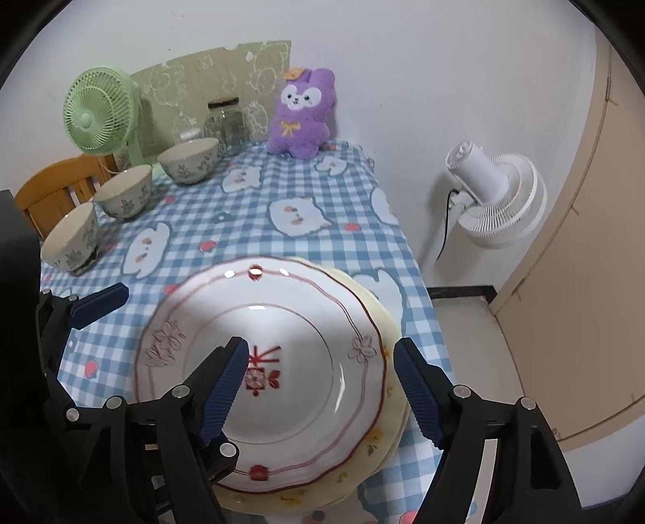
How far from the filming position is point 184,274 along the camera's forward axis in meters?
0.264

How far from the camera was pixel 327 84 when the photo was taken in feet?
1.341

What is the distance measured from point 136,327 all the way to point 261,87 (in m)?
0.563

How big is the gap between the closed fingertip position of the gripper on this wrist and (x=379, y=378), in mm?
50

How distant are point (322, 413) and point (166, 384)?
11.3cm

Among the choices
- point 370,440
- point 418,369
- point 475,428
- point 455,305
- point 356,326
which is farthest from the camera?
point 455,305

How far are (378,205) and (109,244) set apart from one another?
0.448m

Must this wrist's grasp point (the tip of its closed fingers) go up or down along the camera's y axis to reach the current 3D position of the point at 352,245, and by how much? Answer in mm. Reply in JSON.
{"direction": "up", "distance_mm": 75}

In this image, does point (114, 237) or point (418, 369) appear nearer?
point (418, 369)

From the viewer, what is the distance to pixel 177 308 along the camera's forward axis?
17.4 cm

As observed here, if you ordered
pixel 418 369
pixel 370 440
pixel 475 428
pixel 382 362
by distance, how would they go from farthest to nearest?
pixel 382 362 → pixel 370 440 → pixel 418 369 → pixel 475 428

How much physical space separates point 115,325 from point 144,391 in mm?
143

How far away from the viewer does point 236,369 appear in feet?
0.320

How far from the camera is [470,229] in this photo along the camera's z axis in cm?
53.7

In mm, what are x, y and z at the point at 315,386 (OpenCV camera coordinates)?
(-4, 79, 167)

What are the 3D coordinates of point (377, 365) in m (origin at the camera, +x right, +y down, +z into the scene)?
(0.038, 0.058, 0.153)

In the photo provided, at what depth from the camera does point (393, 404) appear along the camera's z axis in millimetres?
143

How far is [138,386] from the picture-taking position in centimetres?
12.6

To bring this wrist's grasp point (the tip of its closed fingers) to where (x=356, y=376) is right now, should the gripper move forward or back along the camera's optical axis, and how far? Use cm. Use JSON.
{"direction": "forward", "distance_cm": 2.6}

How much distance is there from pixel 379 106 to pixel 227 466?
0.689 m

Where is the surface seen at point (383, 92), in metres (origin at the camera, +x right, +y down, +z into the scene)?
(0.155, -0.456, 0.474)

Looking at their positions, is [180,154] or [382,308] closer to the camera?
[382,308]

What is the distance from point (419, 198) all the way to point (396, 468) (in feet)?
2.444

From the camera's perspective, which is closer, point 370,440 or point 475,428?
point 475,428

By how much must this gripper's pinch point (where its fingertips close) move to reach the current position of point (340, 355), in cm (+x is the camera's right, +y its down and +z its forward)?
(1.4, 2.0, 4.4)

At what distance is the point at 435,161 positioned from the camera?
61.9 centimetres

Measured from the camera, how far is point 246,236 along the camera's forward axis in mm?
307
